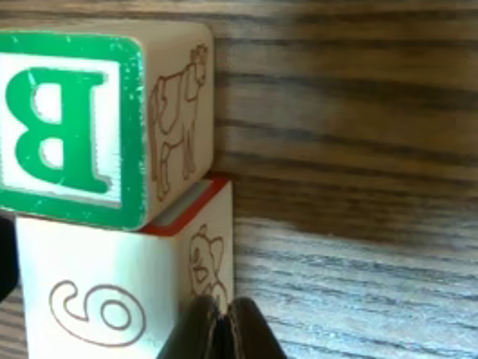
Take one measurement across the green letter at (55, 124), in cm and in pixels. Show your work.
Actual size ≈ 1.8 cm
Opposite edges: (54, 68), (58, 183)
Size in pixels = √((58 - 54)² + (183 - 68)²) = 115 px
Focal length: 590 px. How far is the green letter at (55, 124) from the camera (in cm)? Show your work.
Depth = focal length · actual size / size in pixels = 590 · 1.8 / 115 = 9.2 cm
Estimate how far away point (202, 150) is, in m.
0.11
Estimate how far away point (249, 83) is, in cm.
11.0
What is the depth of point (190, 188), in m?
0.11
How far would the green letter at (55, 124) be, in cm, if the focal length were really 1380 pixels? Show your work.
Depth = focal length · actual size / size in pixels = 1380 · 1.8 / 115 = 21.6 cm
